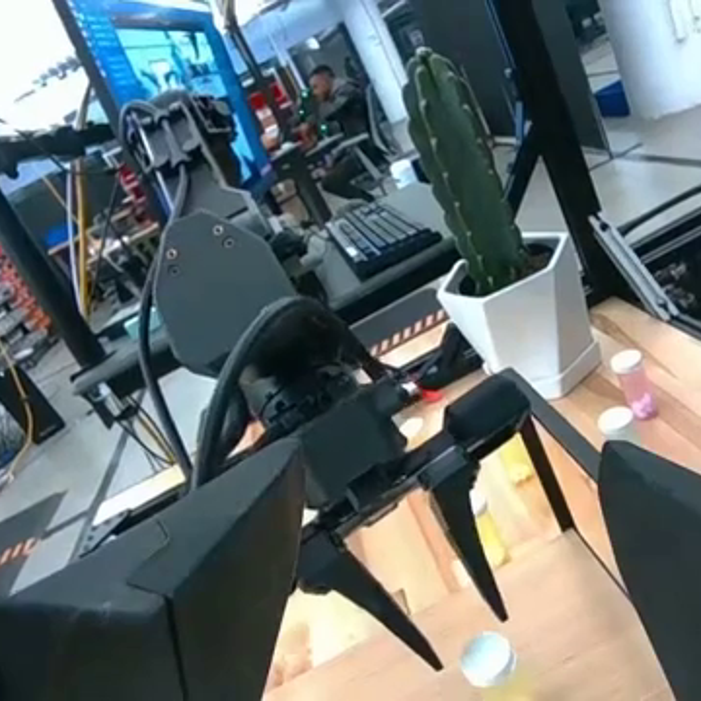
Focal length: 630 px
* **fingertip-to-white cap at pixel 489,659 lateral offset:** right: 3.4cm
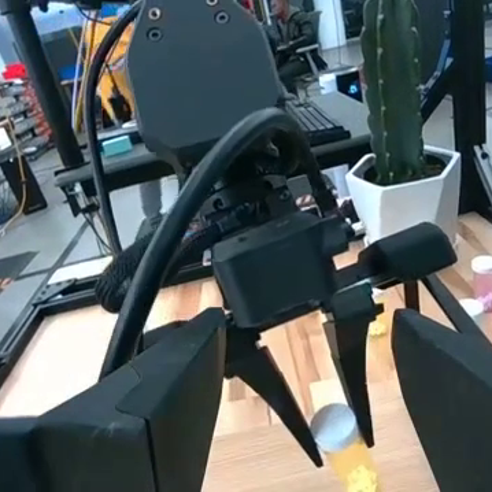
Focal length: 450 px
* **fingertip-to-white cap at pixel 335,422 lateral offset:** right: 2.5cm
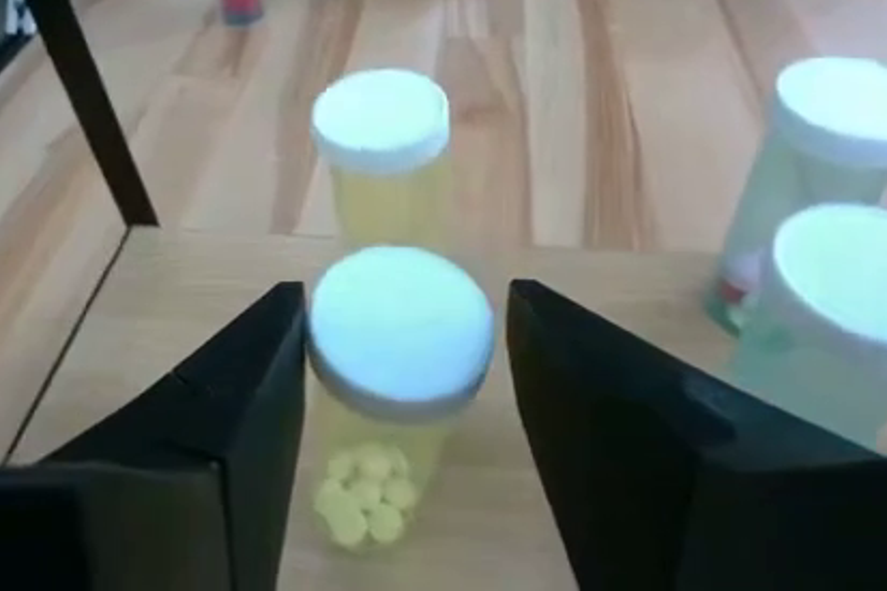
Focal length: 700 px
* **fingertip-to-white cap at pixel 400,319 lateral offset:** left: 0.4cm
